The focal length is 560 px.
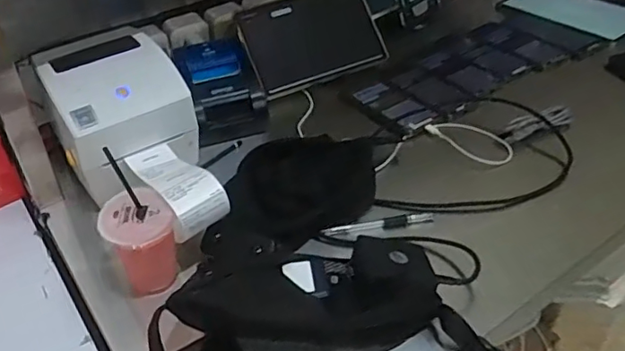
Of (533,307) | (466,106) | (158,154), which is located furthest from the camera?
(466,106)

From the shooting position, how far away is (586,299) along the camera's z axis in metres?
0.990

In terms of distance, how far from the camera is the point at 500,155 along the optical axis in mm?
876

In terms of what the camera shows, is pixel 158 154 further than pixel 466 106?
No

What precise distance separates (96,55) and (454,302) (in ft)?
1.921

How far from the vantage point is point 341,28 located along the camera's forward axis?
1059mm

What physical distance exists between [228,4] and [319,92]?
12.86 inches

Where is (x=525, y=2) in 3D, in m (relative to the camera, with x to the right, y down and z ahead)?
(0.510, -0.430, 1.431)

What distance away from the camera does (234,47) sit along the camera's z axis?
92.9cm

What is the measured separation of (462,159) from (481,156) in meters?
0.028

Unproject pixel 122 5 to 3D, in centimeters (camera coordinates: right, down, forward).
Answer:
(-42.7, -38.1, 117.9)

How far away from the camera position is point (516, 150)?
88.1cm

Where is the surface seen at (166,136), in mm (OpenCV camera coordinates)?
(-202, -54, 741)

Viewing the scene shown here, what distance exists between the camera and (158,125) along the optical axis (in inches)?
28.80

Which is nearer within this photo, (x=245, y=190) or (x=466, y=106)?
(x=245, y=190)

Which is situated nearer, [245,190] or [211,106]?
[245,190]

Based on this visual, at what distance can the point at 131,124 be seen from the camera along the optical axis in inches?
28.00

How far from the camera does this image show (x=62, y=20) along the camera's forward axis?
1019mm

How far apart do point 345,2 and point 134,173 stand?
0.570 metres

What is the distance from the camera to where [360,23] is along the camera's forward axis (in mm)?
1064

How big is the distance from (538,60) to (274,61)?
0.492m

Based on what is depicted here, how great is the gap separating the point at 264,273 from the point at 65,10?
2.496 ft

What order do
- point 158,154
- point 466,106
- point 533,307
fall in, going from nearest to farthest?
point 158,154
point 533,307
point 466,106
